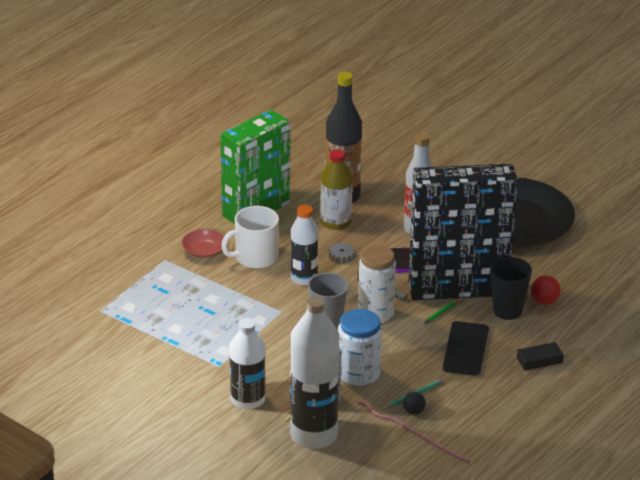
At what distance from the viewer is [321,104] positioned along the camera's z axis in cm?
499.3

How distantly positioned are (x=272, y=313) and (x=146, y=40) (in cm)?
109.1

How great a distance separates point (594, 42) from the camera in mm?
5226

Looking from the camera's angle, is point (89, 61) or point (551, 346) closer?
point (551, 346)

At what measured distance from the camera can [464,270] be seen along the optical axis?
4377 millimetres

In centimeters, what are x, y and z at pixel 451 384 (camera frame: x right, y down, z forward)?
(25.2, 27.7, 420.2)

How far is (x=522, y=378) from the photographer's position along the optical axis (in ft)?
13.840

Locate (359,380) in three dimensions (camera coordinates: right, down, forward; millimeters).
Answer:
(75, 268, 4180)

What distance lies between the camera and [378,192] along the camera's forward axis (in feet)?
15.469

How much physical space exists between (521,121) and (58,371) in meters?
1.311

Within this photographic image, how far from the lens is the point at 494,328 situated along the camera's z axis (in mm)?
4342

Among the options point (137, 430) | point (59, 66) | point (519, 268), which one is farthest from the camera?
point (59, 66)

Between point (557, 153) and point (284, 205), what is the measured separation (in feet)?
2.090

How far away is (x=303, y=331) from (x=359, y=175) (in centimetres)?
81.2

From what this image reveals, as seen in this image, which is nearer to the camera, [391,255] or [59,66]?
[391,255]

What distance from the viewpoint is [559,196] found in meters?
4.678

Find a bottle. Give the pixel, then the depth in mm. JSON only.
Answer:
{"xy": [304, 246], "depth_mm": 4390}

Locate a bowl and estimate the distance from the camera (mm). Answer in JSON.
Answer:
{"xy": [203, 242], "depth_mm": 4555}

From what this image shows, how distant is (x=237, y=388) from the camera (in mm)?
4114
